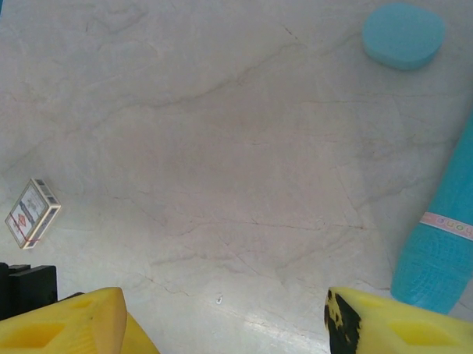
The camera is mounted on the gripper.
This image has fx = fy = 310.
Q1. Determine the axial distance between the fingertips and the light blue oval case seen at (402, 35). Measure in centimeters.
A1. Around 20.1 centimeters.

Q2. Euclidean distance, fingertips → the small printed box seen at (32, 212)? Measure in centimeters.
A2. Around 43.2 centimeters.

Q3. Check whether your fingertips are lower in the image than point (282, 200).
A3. Yes.

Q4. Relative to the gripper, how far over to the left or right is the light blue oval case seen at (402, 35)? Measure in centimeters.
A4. Right 14.1 centimeters.

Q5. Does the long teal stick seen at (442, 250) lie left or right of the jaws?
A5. Right.

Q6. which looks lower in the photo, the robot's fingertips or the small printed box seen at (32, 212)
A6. The robot's fingertips.

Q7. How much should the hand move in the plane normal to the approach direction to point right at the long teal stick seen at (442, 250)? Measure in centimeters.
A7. Right 15.0 centimeters, down 5.7 centimeters.

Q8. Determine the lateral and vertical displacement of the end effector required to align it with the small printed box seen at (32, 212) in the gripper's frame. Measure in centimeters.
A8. Left 26.9 centimeters, down 14.9 centimeters.

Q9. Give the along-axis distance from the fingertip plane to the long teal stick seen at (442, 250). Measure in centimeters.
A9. Around 10.0 centimeters.

